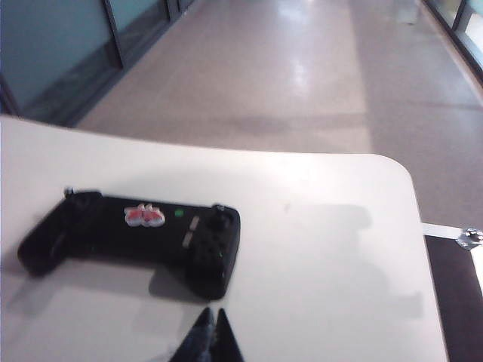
Need the red-and-white sticker at (x=143, y=215)'s length.
Answer: 4.3 cm
Give me the depth of the red-and-white sticker at (x=143, y=215).
Answer: 39.3 cm
Camera distance of the remote control at (x=197, y=237)?
Answer: 35.0 cm
